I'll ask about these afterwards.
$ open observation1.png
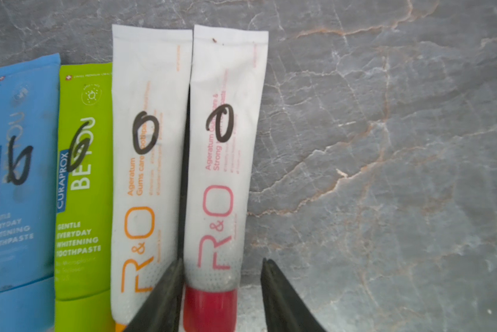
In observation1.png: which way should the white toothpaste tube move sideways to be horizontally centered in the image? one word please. right
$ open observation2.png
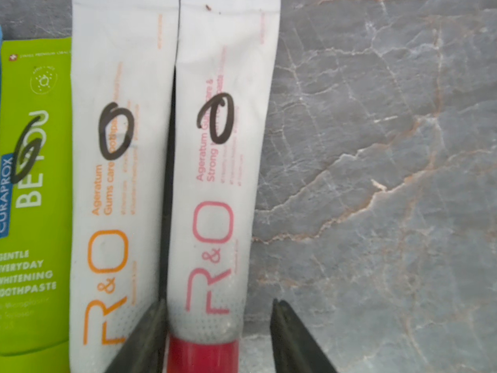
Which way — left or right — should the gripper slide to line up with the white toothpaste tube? left
